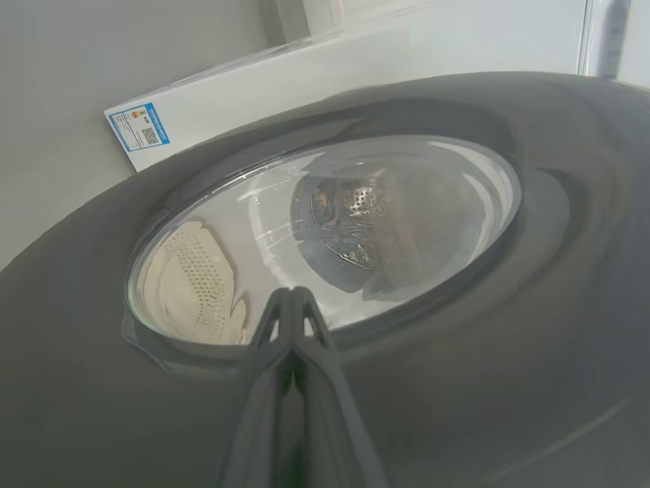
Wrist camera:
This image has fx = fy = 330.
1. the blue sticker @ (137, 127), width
6.9 cm
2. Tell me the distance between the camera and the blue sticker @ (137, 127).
56.5 cm
